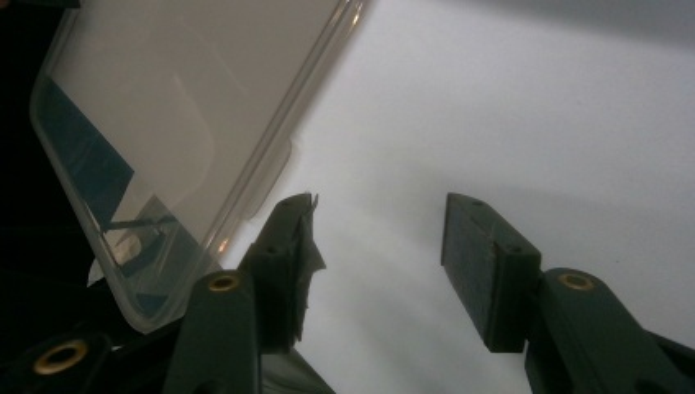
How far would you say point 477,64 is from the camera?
12.2cm

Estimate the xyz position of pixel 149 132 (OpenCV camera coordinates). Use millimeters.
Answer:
(-127, -42, 229)

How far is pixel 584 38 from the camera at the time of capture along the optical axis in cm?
10.6

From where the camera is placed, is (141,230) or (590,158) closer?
(590,158)

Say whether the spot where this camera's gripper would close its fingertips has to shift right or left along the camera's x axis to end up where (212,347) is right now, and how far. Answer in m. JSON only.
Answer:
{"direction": "left", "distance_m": 0.029}

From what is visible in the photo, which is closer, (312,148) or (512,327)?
(512,327)

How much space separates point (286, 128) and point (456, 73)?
79 mm

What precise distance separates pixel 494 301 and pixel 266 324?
46mm

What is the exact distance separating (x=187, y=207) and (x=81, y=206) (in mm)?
136

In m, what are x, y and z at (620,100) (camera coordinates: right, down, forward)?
(0.076, -0.027, 0.099)

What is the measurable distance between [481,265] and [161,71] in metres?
0.237

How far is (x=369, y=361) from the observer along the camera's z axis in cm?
12.8

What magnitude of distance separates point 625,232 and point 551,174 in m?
0.024

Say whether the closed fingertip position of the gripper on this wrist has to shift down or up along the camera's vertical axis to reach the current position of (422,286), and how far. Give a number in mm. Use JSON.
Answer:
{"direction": "down", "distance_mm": 24}

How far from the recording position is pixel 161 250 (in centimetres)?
20.7

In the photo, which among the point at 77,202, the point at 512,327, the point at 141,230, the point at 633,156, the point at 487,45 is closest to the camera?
the point at 512,327

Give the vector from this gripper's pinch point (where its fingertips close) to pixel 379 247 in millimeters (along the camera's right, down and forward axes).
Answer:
(3, 12, 20)

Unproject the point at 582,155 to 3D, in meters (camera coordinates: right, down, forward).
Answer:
(0.068, -0.012, 0.102)

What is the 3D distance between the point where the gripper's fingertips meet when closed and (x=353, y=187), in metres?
0.033

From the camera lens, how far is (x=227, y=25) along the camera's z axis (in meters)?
0.200

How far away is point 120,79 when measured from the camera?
261mm

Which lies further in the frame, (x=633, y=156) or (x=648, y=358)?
(x=633, y=156)

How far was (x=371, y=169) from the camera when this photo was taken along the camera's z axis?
0.456 ft

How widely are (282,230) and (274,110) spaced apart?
0.335ft

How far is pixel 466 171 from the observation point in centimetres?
11.9

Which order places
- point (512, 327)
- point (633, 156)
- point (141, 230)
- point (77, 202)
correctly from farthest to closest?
point (77, 202), point (141, 230), point (633, 156), point (512, 327)

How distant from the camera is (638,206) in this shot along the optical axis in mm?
93
